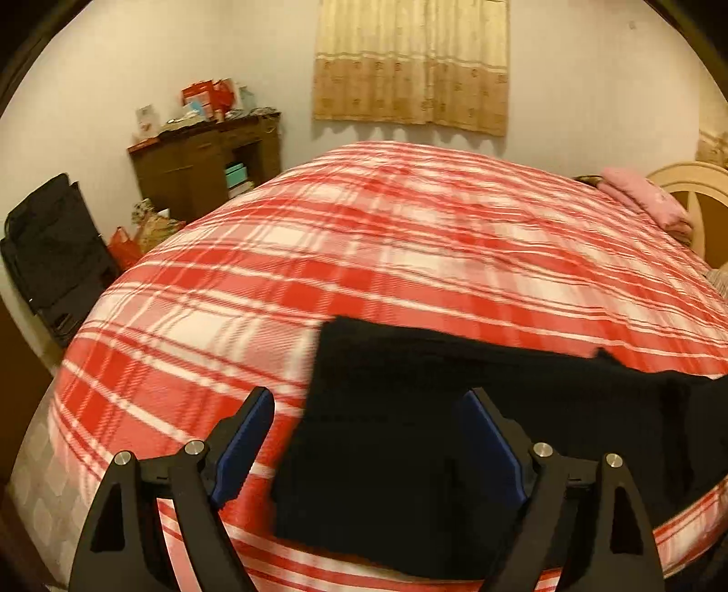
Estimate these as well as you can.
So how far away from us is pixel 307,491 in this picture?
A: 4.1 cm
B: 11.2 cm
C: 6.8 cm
B
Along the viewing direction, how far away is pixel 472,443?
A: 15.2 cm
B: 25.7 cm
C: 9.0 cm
C
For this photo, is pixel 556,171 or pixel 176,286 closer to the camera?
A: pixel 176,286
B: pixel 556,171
A
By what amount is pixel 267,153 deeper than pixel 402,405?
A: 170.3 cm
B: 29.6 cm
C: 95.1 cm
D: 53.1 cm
A
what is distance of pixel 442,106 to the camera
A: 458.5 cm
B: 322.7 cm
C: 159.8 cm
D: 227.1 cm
C
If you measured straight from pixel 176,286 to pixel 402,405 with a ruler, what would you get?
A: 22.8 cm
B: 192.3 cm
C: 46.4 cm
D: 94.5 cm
A
